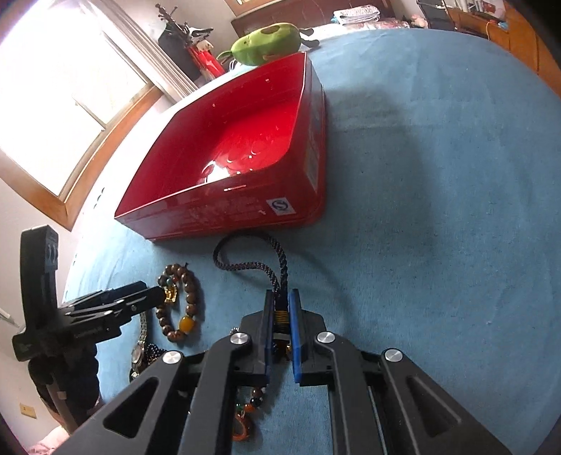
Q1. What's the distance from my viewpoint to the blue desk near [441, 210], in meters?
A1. ~0.129 meters

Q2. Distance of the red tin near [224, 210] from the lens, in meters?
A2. ~0.168 meters

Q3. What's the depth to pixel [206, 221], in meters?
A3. ~0.188 meters

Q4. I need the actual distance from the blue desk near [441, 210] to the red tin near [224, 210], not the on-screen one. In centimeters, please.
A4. ~16.7 centimeters

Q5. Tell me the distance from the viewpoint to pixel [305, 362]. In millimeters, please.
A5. ~60 millimeters

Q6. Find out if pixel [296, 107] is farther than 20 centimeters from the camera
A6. Yes

